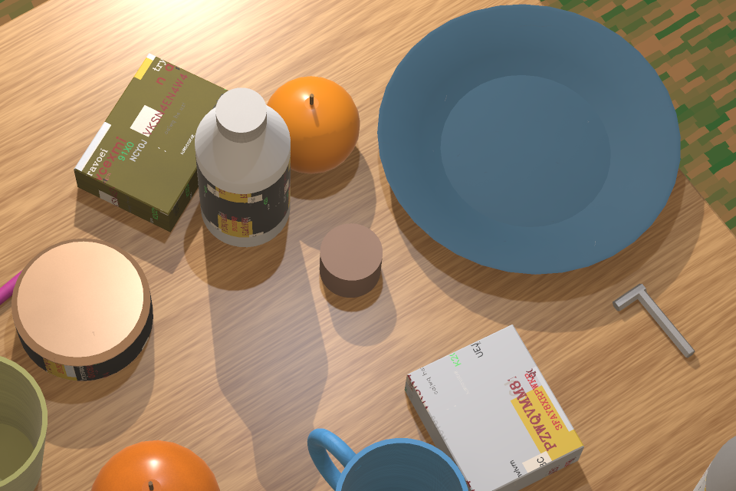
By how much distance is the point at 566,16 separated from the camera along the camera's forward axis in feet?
4.222

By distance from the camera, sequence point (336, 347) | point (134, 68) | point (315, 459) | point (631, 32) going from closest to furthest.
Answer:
point (315, 459) → point (336, 347) → point (134, 68) → point (631, 32)

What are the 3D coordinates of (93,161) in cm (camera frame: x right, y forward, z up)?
(-17.5, 122.5, 5.4)

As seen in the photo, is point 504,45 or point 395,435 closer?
point 395,435

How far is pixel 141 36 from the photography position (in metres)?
1.296

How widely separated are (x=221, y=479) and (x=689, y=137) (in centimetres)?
98.1

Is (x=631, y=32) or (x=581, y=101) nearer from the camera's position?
(x=581, y=101)

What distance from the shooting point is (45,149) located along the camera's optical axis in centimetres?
125.8

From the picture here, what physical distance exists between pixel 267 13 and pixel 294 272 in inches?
7.61

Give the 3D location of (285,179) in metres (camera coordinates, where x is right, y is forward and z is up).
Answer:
(-0.051, 1.183, 0.040)

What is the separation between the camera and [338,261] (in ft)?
3.945

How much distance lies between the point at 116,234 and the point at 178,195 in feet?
0.167

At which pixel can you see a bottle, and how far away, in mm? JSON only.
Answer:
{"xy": [244, 169], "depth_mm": 1146}

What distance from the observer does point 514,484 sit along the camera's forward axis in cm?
115.4

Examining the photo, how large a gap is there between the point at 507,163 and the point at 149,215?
23.6 centimetres

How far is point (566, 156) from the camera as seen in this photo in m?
1.266

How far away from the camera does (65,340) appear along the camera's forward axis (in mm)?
1166

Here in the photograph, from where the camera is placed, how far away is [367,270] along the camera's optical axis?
1.201m
